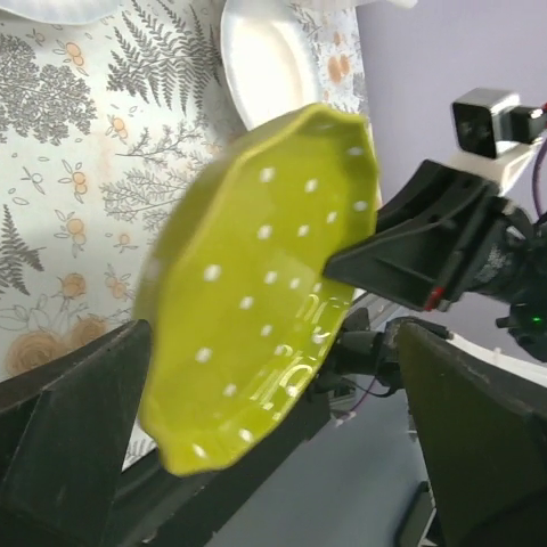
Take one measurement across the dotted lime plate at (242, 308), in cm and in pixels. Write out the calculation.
Real size ≈ 17.4 cm
Edges: (163, 460), (332, 109)
Size in pixels = √((332 − 163)² + (460 − 109)²) = 390 px
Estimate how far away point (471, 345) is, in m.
0.559
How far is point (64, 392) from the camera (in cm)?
8.8
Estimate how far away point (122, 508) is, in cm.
35.6
